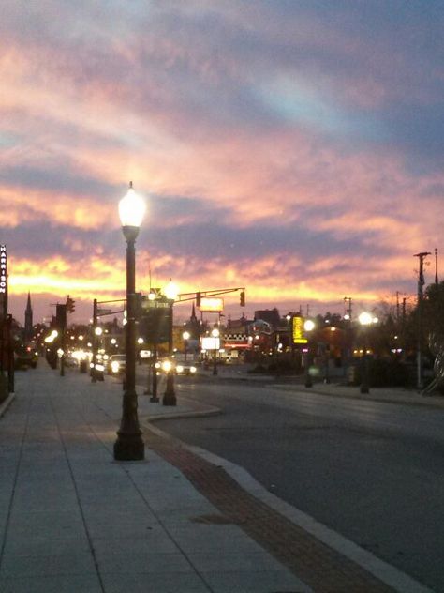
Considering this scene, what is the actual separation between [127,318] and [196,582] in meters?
9.26

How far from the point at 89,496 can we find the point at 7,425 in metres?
13.1

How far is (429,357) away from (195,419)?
46575 mm

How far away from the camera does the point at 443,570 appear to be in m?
8.86

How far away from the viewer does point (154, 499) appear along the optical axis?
12.0 metres

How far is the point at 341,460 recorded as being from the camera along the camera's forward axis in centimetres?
1781

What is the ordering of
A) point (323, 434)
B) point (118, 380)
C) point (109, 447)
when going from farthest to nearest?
point (118, 380) → point (323, 434) → point (109, 447)

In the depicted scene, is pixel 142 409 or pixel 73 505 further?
pixel 142 409

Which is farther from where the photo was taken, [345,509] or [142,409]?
[142,409]

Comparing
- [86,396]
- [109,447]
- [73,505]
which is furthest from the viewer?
[86,396]

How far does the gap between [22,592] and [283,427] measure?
19.0m

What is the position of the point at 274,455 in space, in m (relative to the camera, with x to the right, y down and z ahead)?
(1.04, 3.11, 18.83)

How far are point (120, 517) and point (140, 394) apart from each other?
1343 inches

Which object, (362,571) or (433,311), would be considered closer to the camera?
(362,571)

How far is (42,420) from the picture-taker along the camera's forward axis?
26.4 meters

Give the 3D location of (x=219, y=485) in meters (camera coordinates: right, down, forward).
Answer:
(-0.03, 2.69, 13.70)

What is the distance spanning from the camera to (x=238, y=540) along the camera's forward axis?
9547 millimetres

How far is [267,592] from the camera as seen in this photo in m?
7.56

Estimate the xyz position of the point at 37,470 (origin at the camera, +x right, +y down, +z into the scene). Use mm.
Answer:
(-2850, 2691, 14875)

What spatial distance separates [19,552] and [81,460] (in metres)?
7.37

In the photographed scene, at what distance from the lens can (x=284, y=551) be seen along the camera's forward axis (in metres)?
9.21

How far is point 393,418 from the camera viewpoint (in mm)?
29953

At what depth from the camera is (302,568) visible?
27.8 feet
